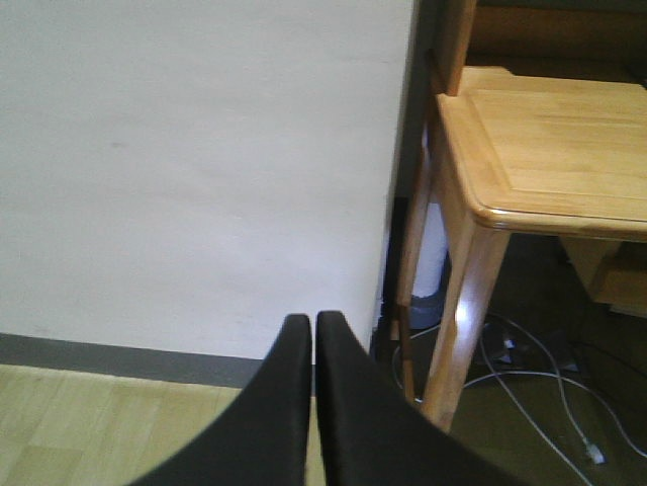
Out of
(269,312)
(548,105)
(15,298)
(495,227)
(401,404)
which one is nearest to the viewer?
(401,404)

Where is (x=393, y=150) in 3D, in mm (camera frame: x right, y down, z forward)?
(122, -107, 746)

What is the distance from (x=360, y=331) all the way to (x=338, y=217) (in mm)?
251

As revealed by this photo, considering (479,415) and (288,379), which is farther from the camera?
(479,415)

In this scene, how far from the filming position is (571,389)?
1122mm

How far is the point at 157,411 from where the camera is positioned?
45.69 inches

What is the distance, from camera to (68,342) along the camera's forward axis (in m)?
1.192

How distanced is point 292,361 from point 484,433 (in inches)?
42.96

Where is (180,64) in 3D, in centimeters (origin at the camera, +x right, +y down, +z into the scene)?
(-19.8, -23.7, 75.7)

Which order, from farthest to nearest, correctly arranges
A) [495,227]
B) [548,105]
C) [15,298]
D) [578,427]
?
[15,298] > [578,427] > [548,105] > [495,227]

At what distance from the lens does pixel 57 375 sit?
124.3 cm

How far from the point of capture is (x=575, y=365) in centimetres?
117.1

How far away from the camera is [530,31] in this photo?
2.455ft

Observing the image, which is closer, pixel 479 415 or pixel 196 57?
pixel 196 57

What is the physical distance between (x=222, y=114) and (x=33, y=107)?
12.36 inches

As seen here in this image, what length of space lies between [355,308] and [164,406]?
1.796 feet

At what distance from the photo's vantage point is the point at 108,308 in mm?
1106

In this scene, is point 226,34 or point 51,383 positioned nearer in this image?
point 226,34

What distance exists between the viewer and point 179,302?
0.996 m

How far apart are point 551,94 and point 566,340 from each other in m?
0.723

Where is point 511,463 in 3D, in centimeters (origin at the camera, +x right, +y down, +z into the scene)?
(39.0, 47.2, 99.0)

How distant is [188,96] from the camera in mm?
775

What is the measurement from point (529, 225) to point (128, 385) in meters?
1.058
